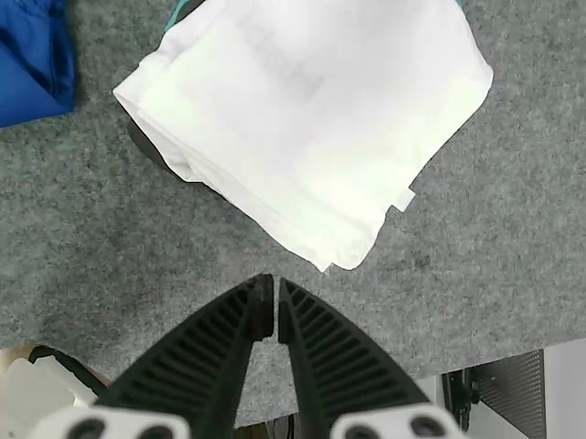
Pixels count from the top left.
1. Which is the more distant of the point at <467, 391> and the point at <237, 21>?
The point at <467, 391>
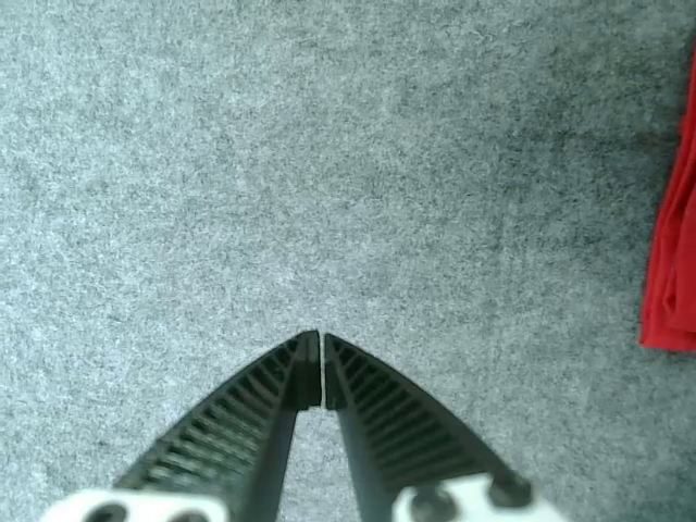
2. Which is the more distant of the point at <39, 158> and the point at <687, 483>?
The point at <39, 158>
